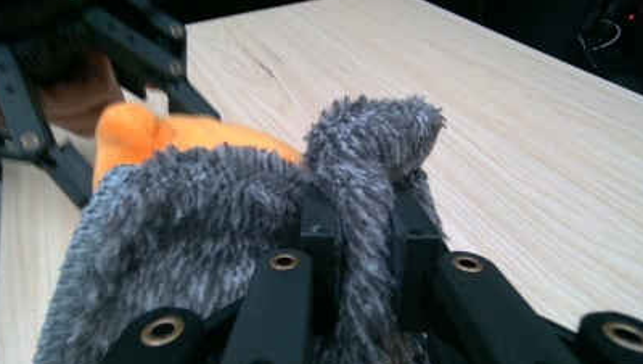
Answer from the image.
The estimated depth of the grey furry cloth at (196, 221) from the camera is 90 millimeters.
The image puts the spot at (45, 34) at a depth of 156 millimeters.
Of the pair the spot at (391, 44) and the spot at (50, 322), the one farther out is the spot at (391, 44).
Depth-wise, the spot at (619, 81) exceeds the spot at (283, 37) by 1054 millimeters.
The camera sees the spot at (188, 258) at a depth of 88 millimeters.
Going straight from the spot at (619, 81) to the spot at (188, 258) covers 2035 millimeters.
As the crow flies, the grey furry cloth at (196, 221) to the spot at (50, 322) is 42 millimeters.
